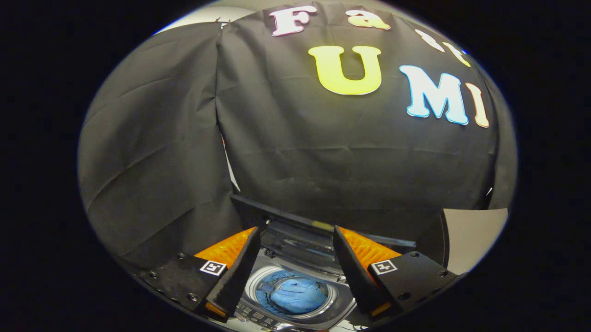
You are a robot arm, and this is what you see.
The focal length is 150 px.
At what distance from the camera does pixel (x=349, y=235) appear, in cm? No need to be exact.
12cm
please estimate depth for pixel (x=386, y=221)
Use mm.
775mm
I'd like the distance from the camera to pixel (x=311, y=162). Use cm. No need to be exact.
75cm
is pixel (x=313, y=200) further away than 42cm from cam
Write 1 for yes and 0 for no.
1
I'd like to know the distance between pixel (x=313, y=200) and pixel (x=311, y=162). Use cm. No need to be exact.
26cm
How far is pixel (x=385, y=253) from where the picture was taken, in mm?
83mm
